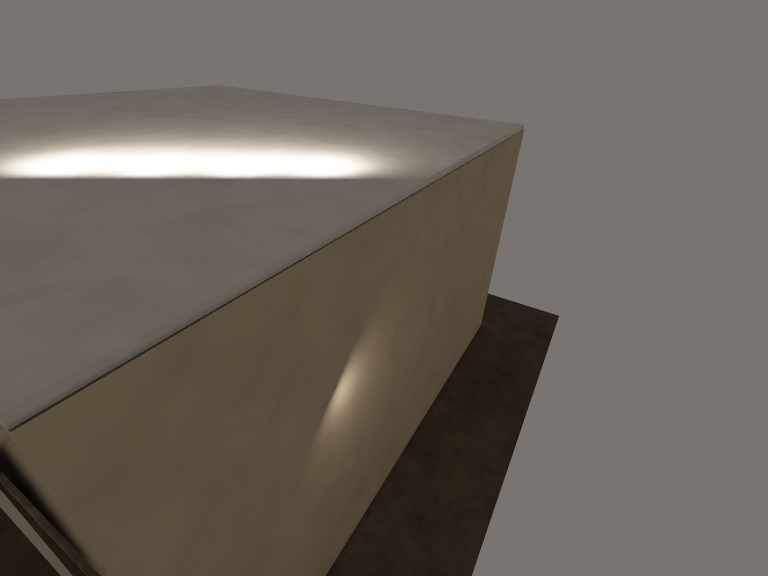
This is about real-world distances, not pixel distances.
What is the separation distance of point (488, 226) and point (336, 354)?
9.366 ft

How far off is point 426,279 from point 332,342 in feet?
4.001

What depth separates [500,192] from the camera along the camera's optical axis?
4.333m

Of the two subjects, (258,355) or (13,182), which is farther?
(13,182)

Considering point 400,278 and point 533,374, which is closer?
point 400,278

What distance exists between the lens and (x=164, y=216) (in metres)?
1.751

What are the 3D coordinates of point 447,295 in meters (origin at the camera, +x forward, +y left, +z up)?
(3.690, -0.602, -0.071)

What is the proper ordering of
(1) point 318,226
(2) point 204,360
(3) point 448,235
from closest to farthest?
(2) point 204,360 < (1) point 318,226 < (3) point 448,235

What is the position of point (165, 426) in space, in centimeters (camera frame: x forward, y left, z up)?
(121.5, 68.2, -43.3)

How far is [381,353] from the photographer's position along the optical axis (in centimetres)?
264.5

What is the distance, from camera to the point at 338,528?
2972 millimetres

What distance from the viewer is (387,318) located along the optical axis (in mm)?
2548

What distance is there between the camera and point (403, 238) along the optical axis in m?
2.381

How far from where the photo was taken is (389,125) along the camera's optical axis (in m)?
3.961

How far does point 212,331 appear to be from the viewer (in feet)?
4.150

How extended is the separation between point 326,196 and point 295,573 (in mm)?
2374

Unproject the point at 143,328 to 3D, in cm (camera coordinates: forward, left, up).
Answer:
(108.5, 67.1, -11.3)

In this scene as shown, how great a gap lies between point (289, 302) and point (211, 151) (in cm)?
177.9

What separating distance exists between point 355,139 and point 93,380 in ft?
9.248

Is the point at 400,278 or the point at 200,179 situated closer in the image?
the point at 200,179

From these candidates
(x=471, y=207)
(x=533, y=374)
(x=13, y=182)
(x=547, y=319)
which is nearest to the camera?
(x=13, y=182)

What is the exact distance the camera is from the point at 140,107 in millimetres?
4206

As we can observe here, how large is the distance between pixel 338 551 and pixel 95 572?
1641mm
